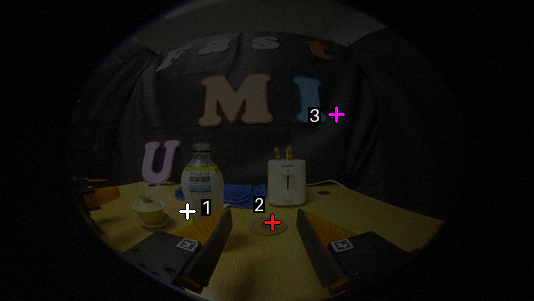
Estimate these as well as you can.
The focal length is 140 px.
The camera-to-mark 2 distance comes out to 0.299 m.
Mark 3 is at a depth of 0.621 m.
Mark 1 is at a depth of 0.323 m.
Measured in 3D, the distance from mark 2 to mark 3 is 0.649 m.
